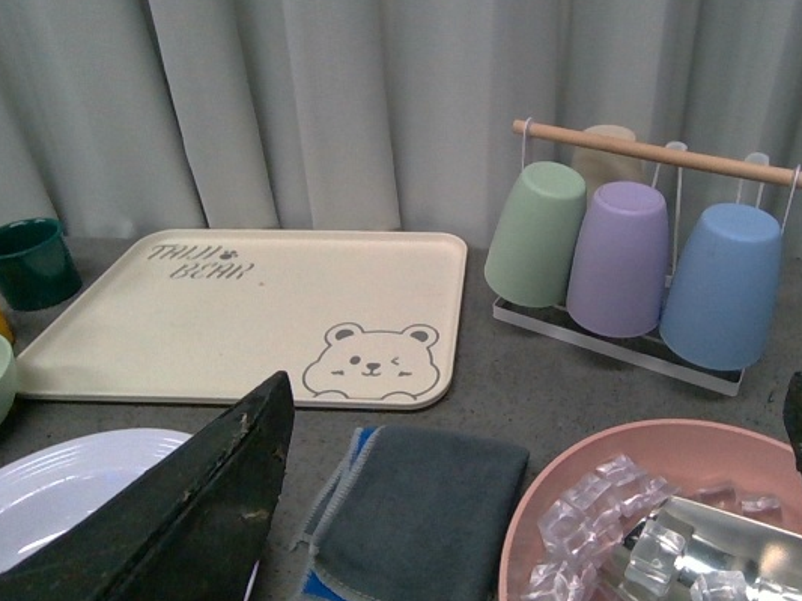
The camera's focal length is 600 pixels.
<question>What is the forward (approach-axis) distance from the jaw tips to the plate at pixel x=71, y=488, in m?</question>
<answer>It's 0.185 m.</answer>
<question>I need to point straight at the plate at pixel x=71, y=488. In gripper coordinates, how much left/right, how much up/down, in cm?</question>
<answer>You'd move 27.7 cm to the left and 26.2 cm down.</answer>
